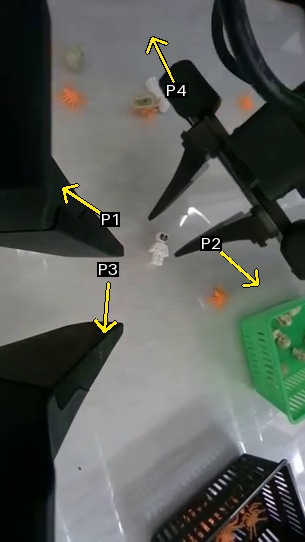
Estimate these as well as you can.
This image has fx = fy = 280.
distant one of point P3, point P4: point P4
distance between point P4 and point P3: 14.1 inches
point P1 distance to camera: 2.4 inches
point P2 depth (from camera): 13.6 inches
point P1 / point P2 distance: 12.7 inches
